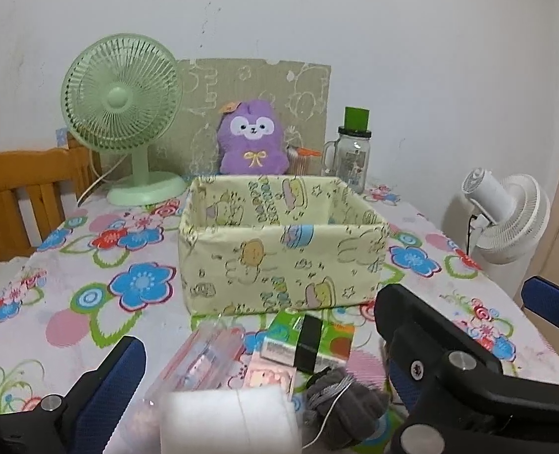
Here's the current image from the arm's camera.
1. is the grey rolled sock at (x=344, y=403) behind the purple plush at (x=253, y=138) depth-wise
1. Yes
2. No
2. No
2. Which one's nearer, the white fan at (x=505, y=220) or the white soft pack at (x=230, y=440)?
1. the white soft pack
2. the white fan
1. the white soft pack
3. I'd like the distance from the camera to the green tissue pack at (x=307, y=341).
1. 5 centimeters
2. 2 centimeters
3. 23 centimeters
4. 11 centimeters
3. 23 centimeters
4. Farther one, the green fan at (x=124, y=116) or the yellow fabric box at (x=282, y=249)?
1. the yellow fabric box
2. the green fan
2. the green fan
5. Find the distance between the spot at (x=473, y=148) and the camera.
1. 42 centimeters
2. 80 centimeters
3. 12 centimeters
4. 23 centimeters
2. 80 centimeters
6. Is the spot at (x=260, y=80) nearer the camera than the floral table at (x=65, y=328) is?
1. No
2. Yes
1. No
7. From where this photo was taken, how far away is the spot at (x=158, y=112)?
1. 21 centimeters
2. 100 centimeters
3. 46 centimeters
3. 46 centimeters
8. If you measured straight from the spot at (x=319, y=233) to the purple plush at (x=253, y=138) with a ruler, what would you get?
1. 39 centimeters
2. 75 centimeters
1. 39 centimeters
